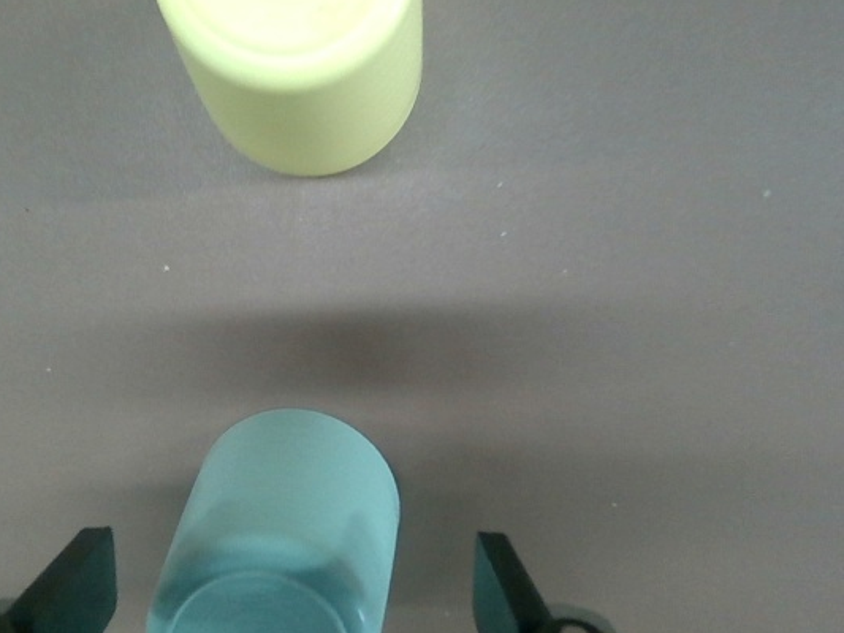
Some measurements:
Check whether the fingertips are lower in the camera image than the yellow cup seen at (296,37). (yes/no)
Yes.
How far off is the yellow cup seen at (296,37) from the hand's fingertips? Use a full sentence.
Measured at the fingertips, my distance to the yellow cup seen at (296,37) is 12.5 cm.
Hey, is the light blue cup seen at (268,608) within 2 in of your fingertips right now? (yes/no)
yes
